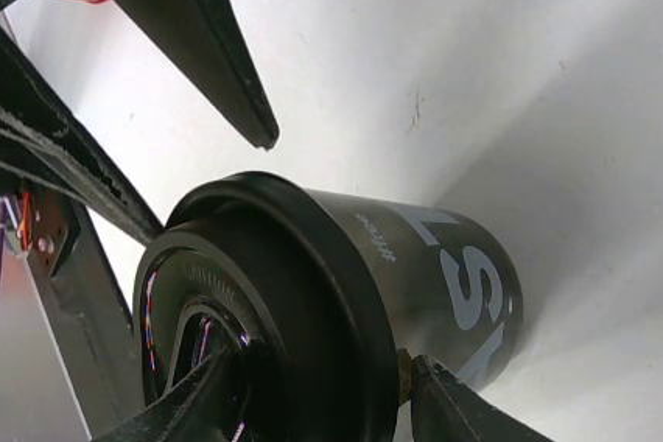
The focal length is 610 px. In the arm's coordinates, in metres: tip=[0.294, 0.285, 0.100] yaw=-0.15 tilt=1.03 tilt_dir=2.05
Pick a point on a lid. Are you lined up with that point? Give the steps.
Lid: at (293, 277)
Going straight down, the gripper lands at: (324, 365)
Gap right in the picture: about 0.010 m, after correcting for the viewing angle (in raw pixels, the point is left of the landing spot)
Gap up in the picture: about 0.023 m
Picture right, in the arm's axes = (cos(yaw), sin(yaw)) = (cos(-0.15), sin(-0.15)) = (0.989, -0.149)
Picture up, in the arm's axes = (-sin(yaw), cos(yaw)) = (0.149, 0.989)
Move = gap right * picture right + gap up * picture up = 0.010 * (0.989, -0.149) + 0.023 * (0.149, 0.989) = (0.013, 0.021) m
Goal = tip + move = (0.294, 0.285) + (0.013, 0.021) = (0.307, 0.306) m
Length of the move = sqrt(0.013^2 + 0.021^2) = 0.025 m
Lined up (within 0.02 m)? 0.025 >= 0.02, so no
